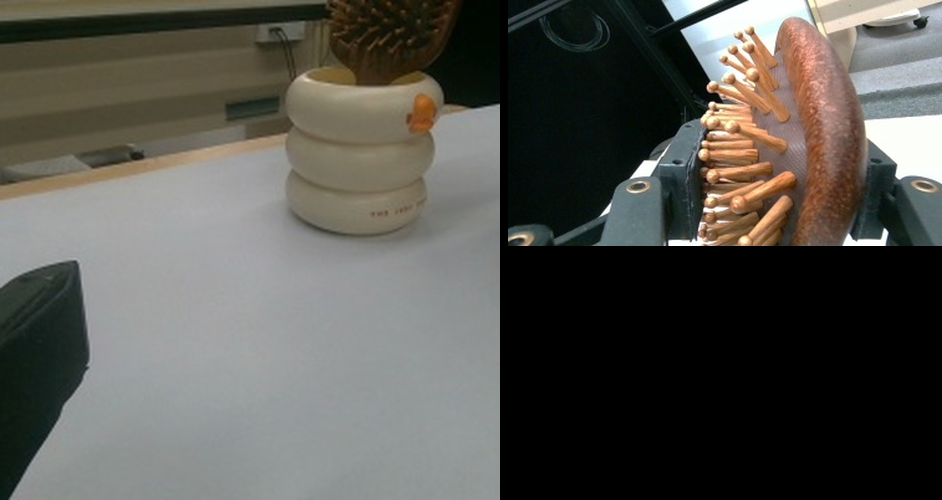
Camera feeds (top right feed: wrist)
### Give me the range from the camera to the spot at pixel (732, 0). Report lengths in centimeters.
Roughly 98.7 centimeters.

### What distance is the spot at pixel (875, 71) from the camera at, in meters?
Estimated at 1.375 meters.

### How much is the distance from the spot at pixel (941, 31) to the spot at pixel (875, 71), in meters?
The distance is about 0.396 meters.

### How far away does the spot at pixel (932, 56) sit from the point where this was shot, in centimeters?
Somewhere near 123.5 centimeters.

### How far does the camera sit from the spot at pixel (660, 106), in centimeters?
Looks like 153.9 centimeters.

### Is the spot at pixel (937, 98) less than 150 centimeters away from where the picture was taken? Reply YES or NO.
YES

